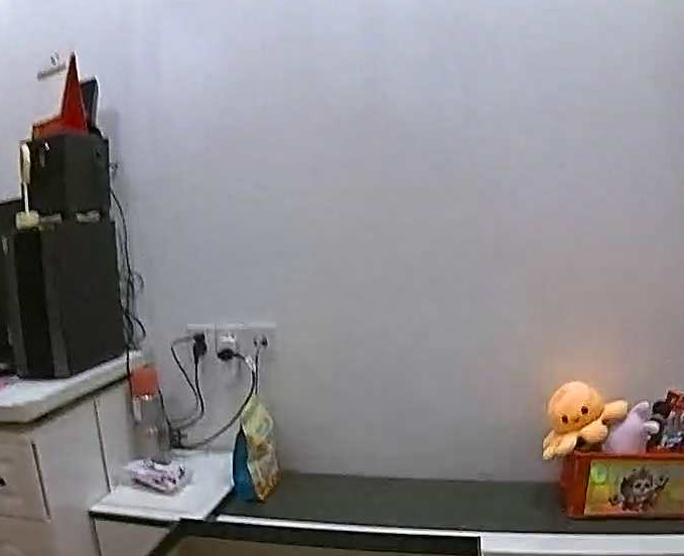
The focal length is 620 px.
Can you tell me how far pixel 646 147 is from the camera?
1.349 meters

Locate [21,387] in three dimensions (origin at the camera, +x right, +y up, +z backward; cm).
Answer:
(-73.2, -21.9, -127.1)

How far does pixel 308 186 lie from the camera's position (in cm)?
151.3

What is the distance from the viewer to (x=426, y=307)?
147.3 cm

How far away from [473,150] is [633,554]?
3.144 ft

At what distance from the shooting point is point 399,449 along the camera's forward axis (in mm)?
1506

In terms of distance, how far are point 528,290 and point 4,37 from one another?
173.9 cm

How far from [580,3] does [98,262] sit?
4.416 ft

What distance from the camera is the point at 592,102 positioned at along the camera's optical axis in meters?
1.370

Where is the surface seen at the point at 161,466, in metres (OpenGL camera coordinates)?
(-0.449, -0.453, -1.437)

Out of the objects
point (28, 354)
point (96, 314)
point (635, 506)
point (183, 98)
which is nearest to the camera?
point (635, 506)

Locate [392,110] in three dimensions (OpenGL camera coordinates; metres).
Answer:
(0.118, 0.409, -1.465)

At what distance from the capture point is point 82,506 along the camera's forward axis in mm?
1252

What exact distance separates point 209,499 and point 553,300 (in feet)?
3.034

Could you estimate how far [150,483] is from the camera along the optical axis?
4.460 ft

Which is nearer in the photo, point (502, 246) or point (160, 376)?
point (502, 246)

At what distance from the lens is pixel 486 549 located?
1.119 m

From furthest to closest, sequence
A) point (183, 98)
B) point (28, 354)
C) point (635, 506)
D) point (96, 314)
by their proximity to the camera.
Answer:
point (183, 98) > point (96, 314) > point (28, 354) > point (635, 506)

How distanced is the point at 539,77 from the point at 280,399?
1030 millimetres

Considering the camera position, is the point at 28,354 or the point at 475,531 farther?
the point at 28,354

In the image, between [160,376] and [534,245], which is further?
[160,376]

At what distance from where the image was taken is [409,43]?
4.753 feet

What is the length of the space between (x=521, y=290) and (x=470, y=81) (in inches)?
20.37
